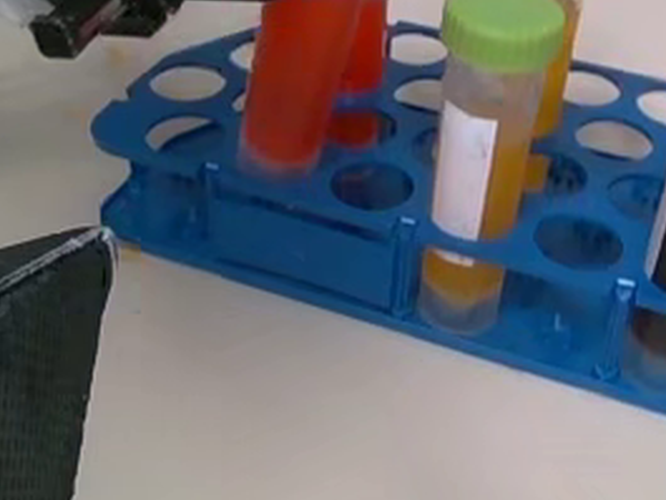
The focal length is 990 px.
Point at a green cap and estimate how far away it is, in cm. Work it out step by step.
Pixel: (501, 23)
Opposite edges: (443, 26), (564, 26)
Apparent size = 564 − 443 = 121 px
Real size ≈ 3.2 cm
Distance = focal length × real size / apparent size = 990 × 3.2 / 121 = 26.2 cm
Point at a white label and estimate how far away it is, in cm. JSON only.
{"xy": [468, 136], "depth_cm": 27.5}
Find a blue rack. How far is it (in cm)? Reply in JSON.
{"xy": [335, 237], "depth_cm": 32.5}
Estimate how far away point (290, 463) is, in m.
0.294
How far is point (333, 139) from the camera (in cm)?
35.0
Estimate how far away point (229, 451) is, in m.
0.297
